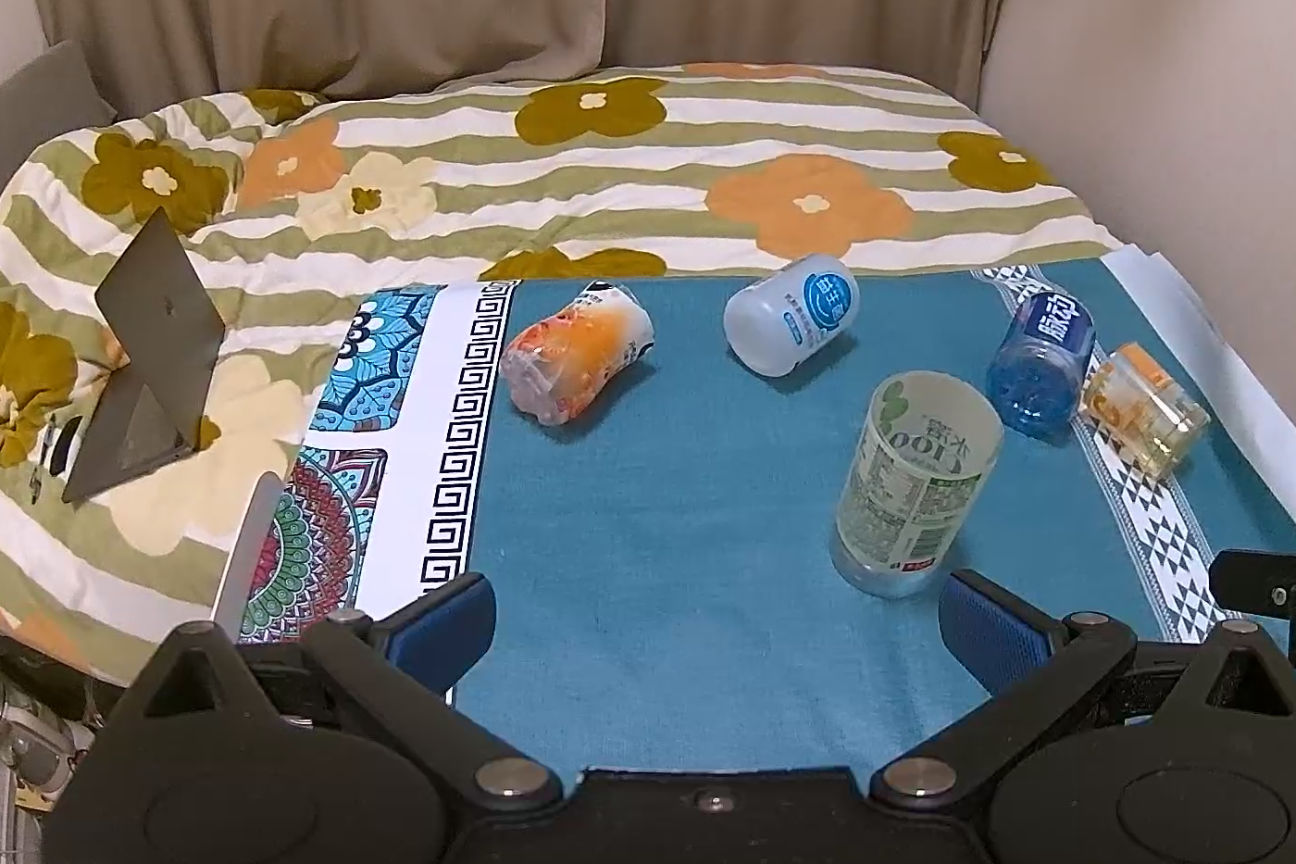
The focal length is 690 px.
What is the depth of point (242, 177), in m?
0.981
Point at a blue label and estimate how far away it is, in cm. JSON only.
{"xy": [825, 294], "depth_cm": 41.3}
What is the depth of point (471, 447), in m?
0.391
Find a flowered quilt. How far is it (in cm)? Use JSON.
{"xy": [305, 206], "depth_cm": 90.3}
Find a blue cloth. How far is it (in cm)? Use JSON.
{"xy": [681, 619], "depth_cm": 32.6}
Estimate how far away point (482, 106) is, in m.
1.062
